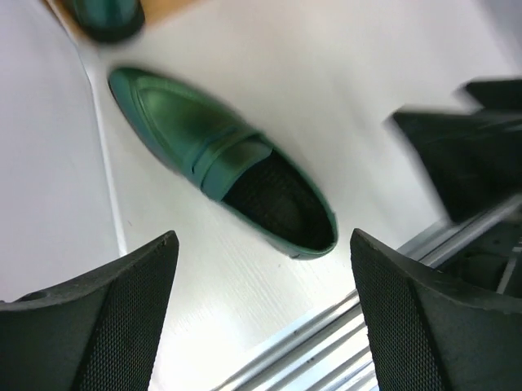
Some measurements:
Question: The shoe @ x=220, y=159 within 10 inches of the fingers' ends?
Answer: yes

